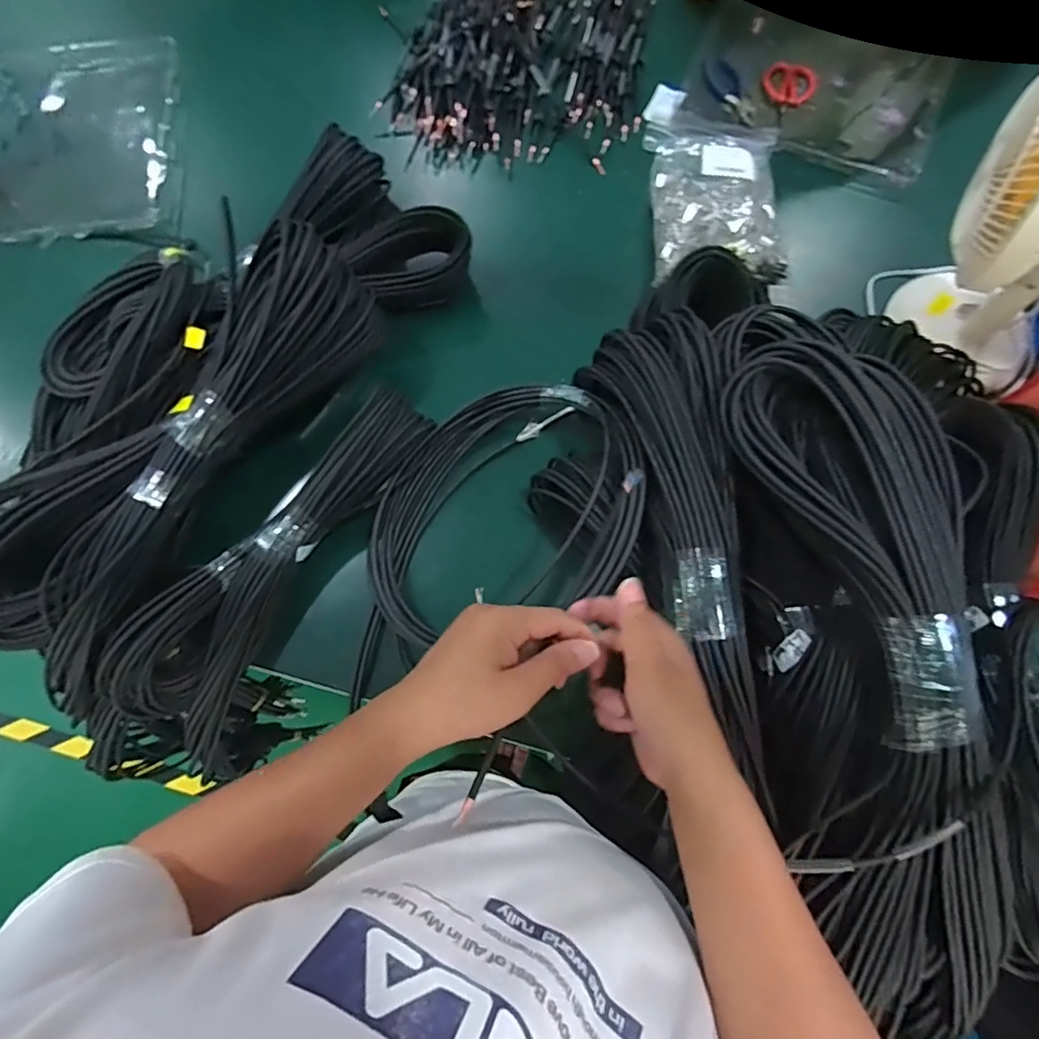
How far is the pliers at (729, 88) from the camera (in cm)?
84.2
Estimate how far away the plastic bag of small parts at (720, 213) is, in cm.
75.1
